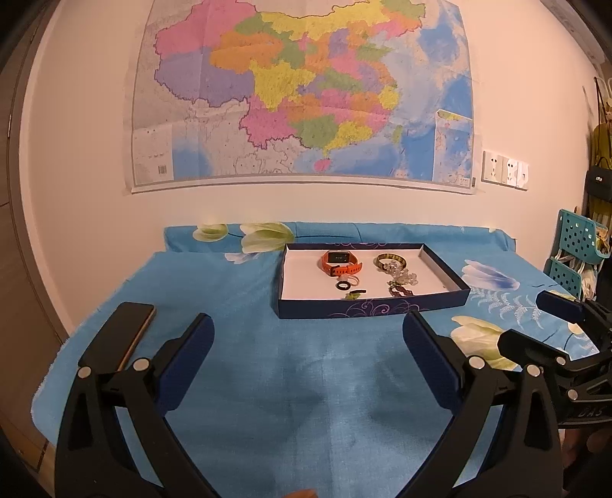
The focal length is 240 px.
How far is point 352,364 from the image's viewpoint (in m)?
0.231

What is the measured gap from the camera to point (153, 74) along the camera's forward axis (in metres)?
0.373

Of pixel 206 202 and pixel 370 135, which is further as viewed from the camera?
pixel 206 202

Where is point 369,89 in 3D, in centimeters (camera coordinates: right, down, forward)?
(13.7, -34.9, 42.3)

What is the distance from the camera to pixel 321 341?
0.265 metres

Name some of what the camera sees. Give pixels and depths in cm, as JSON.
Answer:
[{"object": "blue cloth", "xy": [268, 383], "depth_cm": 20.6}, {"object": "tray", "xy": [367, 307], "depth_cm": 29.8}]

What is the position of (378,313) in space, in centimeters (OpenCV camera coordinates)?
(9.7, 9.0, 30.5)

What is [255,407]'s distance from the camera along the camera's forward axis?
179mm

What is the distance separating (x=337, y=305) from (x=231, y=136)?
16.31 inches

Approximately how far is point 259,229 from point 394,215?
1.058 ft

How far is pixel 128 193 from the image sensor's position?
0.490 metres

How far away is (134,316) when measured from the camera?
0.260 metres

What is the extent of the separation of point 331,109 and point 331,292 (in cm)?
37.6

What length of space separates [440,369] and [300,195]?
482mm

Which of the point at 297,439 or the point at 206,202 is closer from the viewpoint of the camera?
the point at 297,439

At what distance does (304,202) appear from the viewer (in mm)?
525

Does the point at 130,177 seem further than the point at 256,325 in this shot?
Yes

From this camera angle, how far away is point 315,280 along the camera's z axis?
0.388 metres
